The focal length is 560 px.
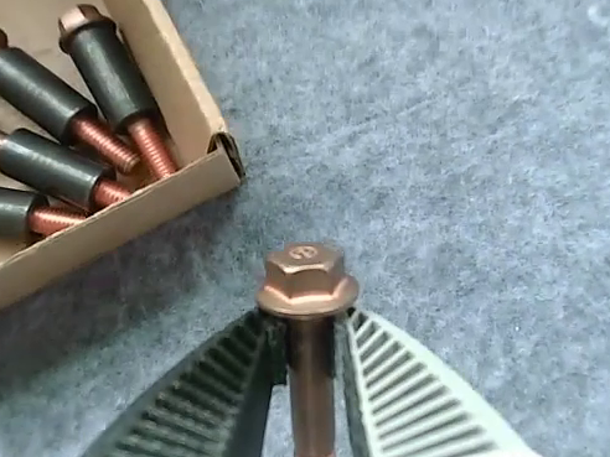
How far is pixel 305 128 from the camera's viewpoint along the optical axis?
21.0 cm

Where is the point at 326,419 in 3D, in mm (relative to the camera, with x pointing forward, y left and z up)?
(130, -5, -44)

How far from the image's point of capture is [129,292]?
0.665ft

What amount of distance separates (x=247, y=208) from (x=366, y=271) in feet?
0.162

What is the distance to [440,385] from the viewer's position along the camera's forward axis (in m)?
0.098

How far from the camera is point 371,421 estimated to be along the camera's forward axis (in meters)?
0.091

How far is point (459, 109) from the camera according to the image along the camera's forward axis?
21.1 centimetres

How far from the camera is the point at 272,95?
0.212 m

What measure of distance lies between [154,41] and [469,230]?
0.125 meters

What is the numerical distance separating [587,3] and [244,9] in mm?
133

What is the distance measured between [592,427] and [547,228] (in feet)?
0.238

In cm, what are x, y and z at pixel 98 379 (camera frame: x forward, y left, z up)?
(19.9, 7.2, -5.3)

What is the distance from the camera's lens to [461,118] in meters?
0.210

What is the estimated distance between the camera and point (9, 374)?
0.653 ft

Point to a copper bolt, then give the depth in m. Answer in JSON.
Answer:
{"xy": [309, 362], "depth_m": 0.123}

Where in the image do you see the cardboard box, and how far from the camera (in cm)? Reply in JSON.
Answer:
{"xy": [181, 65], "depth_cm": 15.6}

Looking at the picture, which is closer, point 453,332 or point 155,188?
point 155,188

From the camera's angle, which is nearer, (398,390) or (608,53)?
(398,390)

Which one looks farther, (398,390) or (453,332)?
(453,332)
